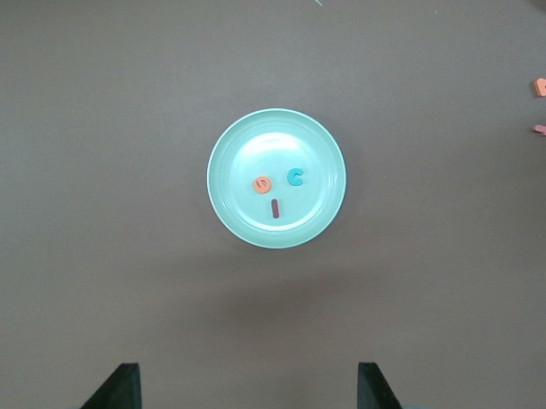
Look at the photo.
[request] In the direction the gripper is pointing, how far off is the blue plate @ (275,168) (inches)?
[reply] The blue plate @ (275,168) is 15.2 inches ahead.
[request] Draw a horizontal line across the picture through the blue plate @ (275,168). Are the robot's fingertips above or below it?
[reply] The robot's fingertips appear below the blue plate @ (275,168) in the picture.
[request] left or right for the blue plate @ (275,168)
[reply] Hmm, right.
